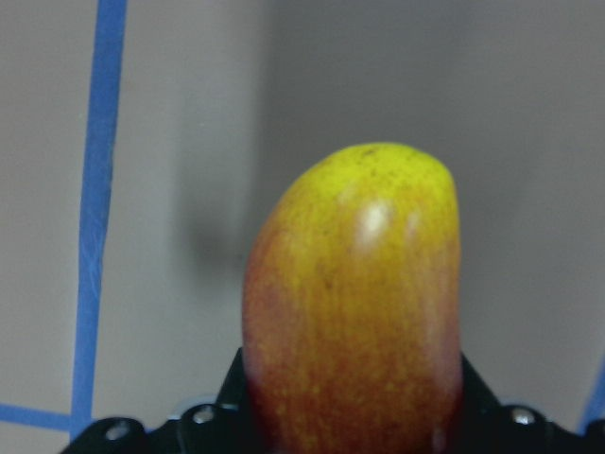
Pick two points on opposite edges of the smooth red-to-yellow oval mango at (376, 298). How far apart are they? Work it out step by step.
Real span: about 6.2 cm
Edges: (244, 298), (457, 298)
Span in the image = 457 - 244 = 213 px
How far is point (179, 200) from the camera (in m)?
0.180
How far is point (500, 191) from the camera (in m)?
0.179
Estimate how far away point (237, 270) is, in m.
0.187
